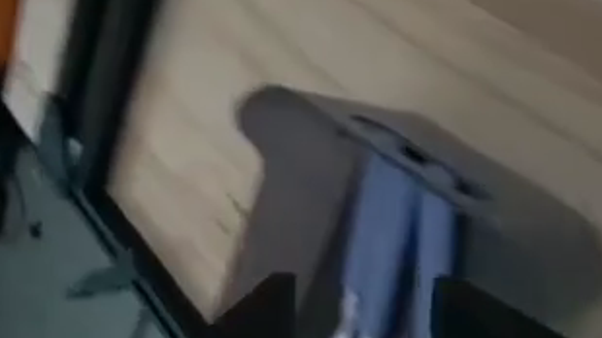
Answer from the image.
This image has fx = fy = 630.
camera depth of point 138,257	0.425 m.
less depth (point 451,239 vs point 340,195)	Point 451,239.
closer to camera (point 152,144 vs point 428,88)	Point 428,88.
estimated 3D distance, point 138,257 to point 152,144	0.076 m.
